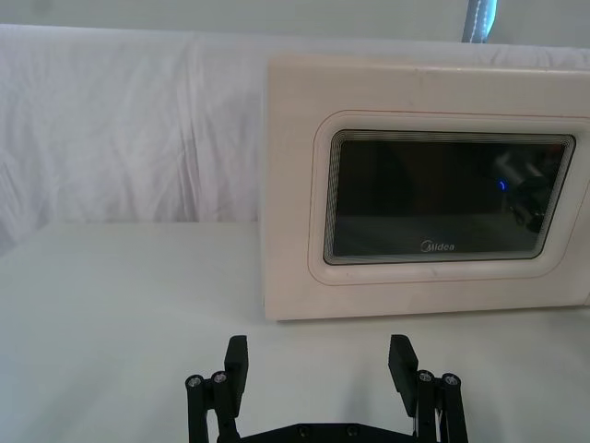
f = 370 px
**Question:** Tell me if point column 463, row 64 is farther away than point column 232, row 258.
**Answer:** no

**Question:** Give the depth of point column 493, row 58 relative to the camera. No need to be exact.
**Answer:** That's 638 mm.

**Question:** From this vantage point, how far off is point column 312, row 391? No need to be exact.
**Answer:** Its depth is about 299 mm.

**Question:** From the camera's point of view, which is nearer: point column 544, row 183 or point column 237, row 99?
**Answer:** Point column 544, row 183 is closer.

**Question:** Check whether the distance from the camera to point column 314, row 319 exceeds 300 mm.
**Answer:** yes

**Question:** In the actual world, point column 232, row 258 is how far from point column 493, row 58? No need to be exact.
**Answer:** Roughly 567 mm.

